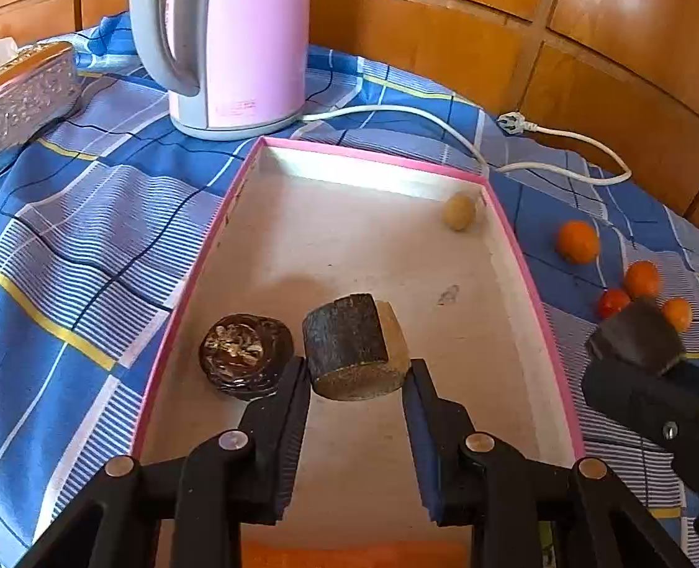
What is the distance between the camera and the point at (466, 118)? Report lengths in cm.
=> 43.2 cm
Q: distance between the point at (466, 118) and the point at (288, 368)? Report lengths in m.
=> 0.431 m
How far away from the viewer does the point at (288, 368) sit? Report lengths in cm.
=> 11.0 cm
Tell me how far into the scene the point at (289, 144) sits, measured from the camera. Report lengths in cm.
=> 27.9 cm
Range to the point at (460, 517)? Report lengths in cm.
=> 6.6 cm
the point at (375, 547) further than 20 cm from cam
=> Nope
